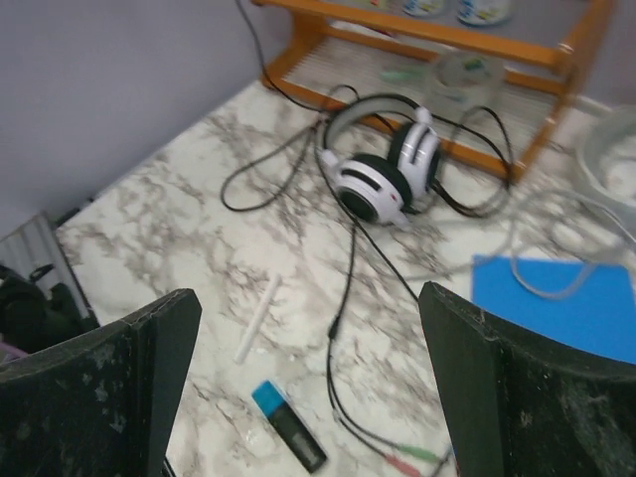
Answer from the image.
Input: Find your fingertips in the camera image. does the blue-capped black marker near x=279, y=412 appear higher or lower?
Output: lower
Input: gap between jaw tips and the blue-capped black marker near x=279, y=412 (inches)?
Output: 12.4 inches
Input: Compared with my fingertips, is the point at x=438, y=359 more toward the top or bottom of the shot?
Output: bottom
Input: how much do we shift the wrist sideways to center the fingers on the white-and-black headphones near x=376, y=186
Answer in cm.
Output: 7.2 centimeters to the right
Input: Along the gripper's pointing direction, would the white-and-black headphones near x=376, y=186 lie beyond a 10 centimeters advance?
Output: yes
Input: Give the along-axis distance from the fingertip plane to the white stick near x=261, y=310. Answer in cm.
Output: 17.3 centimeters
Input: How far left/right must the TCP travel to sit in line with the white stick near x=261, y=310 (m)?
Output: 0.069 meters to the left
